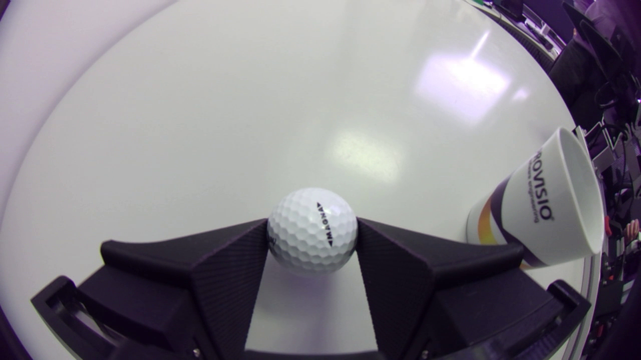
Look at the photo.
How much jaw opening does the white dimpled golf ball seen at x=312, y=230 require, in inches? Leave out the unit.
1.9
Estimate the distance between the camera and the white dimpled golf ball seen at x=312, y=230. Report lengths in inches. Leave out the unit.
4.3
